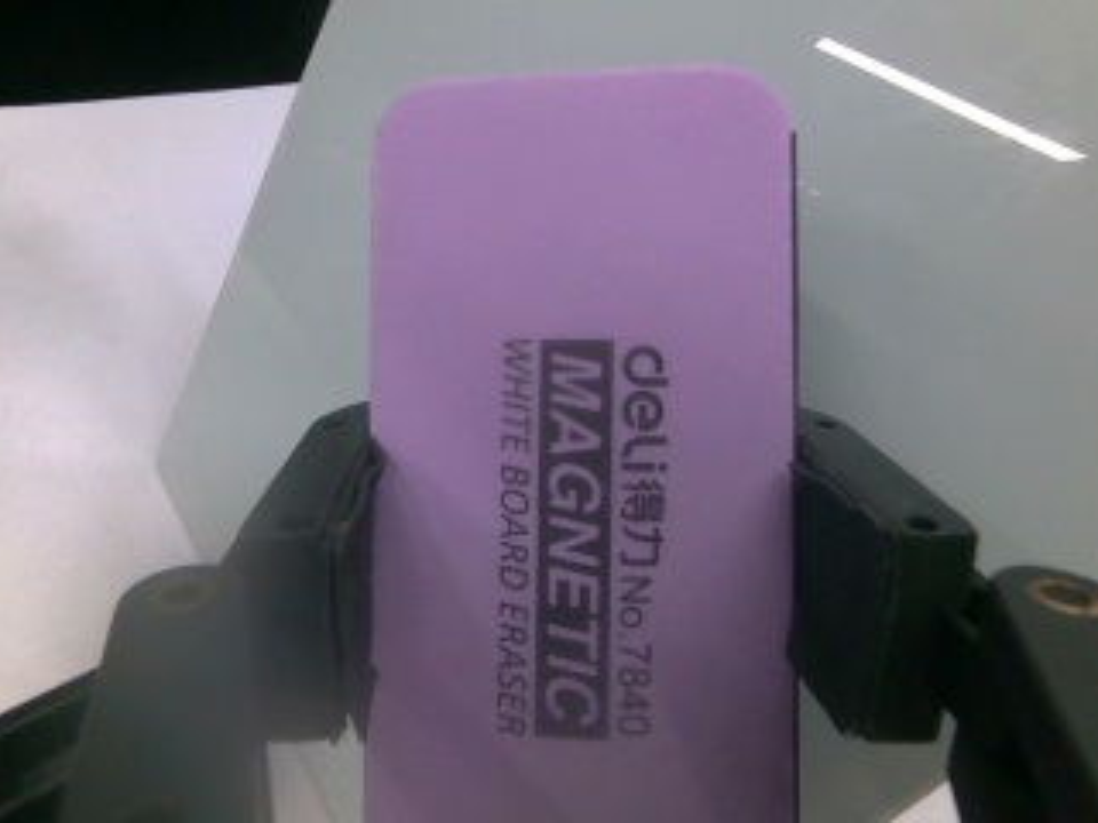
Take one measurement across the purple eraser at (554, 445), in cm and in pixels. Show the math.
True span: about 4.7 cm
Opposite edges: (386, 445), (790, 445)
Span in the image = 790 - 386 = 404 px
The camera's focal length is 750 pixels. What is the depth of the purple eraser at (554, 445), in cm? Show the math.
Distance = focal length * true span / span in the image = 750 * 4.7 / 404 = 8.7 cm
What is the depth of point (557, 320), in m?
0.09
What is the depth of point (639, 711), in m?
0.09
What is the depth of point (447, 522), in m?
0.09
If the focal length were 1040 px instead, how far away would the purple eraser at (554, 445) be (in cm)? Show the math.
Distance = focal length * true span / span in the image = 1040 * 4.7 / 404 = 12.1 cm
